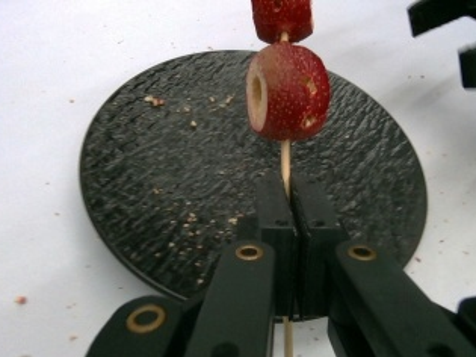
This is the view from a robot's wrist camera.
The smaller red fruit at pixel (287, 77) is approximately 0.023m in width.
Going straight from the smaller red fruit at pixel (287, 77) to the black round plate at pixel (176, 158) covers 0.136m.
